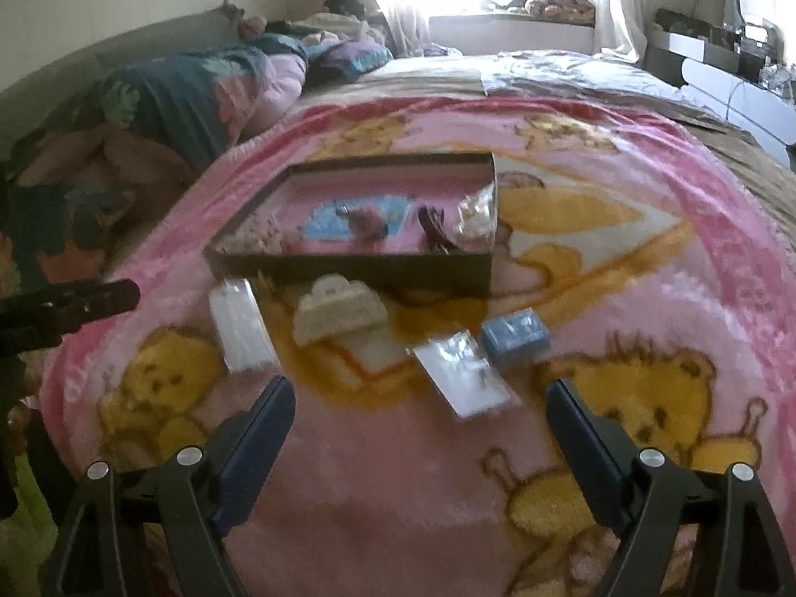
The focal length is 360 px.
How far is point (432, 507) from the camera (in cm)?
17.6
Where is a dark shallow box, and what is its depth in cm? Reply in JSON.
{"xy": [364, 268], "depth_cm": 30.5}
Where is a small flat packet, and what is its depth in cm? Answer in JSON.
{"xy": [463, 371], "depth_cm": 22.6}
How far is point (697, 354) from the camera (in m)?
0.221
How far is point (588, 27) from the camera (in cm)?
203.3
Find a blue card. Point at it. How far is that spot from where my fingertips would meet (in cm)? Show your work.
Where the fingertips would meet: pixel (423, 386), depth ≈ 12.9 cm
Blue card: pixel (514, 339), depth ≈ 23.1 cm
Ahead = object depth − fingertip depth = 23.1 − 12.9 = 10.2 cm
Right of the fingertips ≈ 6.1 cm
Down from the fingertips ≈ -0.2 cm
Straight-line distance = √(ahead² + right² + down²) = √(10.2² + 6.1² + (-0.2)²) = 11.9 cm
